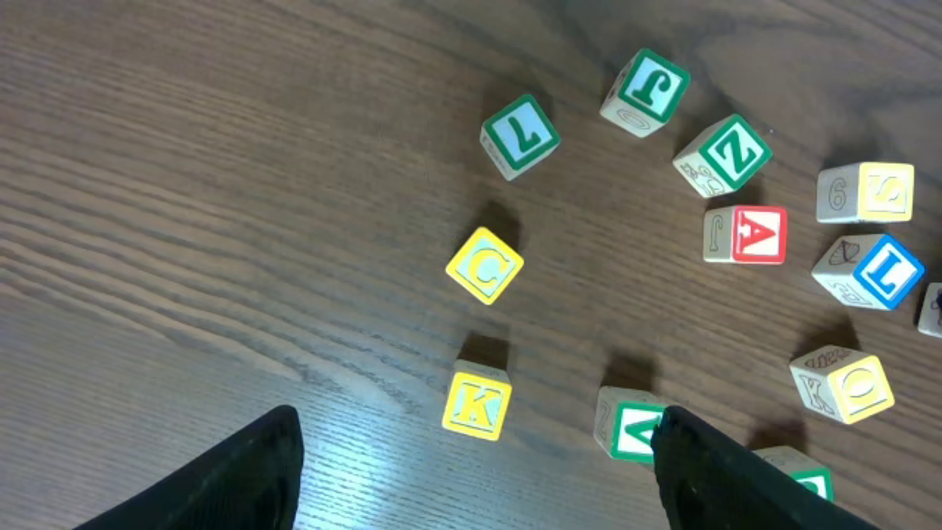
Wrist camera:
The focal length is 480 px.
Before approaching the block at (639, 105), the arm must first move 8.5 cm to the right and 3.8 cm up.
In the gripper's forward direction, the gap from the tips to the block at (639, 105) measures 18.6 cm.
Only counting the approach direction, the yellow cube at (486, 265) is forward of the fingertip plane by 14.7 cm.
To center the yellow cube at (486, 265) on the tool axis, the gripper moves 0.6 cm to the right and 3.5 cm down.
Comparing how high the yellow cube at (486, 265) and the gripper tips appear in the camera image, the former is higher.
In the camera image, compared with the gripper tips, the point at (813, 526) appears lower.
